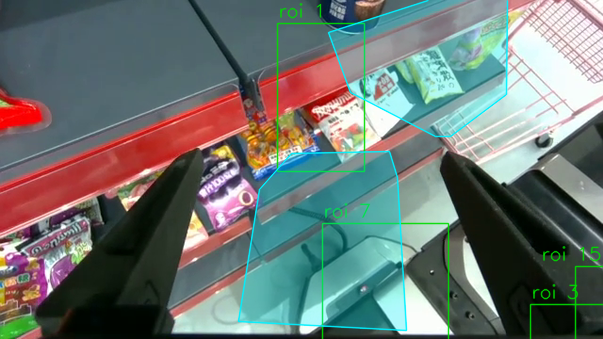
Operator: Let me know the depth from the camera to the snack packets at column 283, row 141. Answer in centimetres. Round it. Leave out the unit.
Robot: 69
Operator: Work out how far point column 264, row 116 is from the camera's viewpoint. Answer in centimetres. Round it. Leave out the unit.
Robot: 30
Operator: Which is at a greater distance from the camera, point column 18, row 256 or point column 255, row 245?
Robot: point column 255, row 245
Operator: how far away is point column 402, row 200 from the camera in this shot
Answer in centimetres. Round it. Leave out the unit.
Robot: 134
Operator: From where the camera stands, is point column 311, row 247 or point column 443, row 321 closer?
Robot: point column 443, row 321
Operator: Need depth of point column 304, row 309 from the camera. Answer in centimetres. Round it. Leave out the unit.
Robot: 89
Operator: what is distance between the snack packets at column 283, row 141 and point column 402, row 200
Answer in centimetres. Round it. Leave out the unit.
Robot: 83
